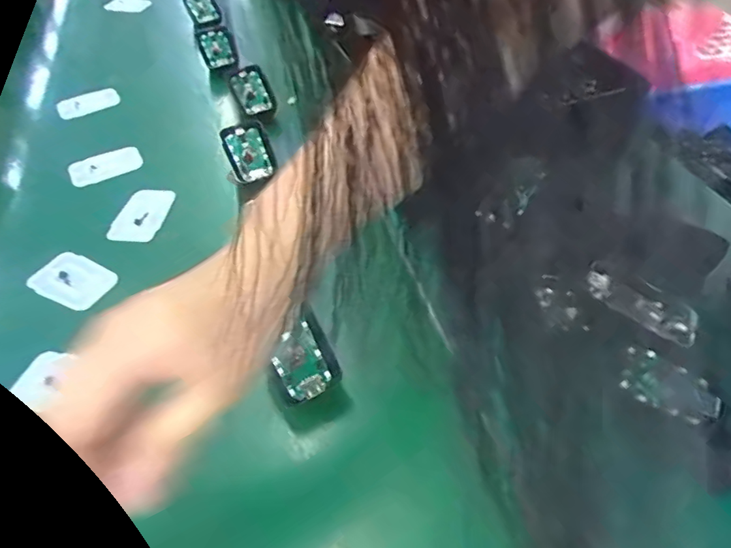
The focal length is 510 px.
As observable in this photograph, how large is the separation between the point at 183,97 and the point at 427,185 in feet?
2.70

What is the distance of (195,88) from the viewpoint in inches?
39.69

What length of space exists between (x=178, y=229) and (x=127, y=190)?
0.402 ft

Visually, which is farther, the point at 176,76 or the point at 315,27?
the point at 176,76

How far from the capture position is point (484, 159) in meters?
0.36

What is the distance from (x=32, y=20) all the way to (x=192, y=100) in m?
0.29

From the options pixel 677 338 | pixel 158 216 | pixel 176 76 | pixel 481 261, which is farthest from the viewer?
pixel 176 76

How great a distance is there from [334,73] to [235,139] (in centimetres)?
28.7

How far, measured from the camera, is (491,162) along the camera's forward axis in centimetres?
36.4

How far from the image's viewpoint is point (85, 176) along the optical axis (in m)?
0.50

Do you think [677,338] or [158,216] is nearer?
[677,338]

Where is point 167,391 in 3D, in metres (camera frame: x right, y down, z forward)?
(-0.079, 0.047, 0.203)

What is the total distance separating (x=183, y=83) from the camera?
0.97 metres

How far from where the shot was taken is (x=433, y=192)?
0.35 metres

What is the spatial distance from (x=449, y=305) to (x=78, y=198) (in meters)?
0.39

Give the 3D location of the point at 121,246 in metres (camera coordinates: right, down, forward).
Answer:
(-0.211, -0.024, 0.442)

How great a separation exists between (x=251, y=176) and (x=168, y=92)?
2.044 ft

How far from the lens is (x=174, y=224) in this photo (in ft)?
1.50

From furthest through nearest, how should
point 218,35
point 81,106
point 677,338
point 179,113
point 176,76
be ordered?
point 179,113 → point 176,76 → point 218,35 → point 81,106 → point 677,338

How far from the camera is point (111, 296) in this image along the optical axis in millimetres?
418

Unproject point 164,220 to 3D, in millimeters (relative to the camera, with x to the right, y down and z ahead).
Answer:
(-178, -47, 452)

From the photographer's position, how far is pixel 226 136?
1.600 ft

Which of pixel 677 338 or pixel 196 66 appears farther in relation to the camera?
pixel 196 66
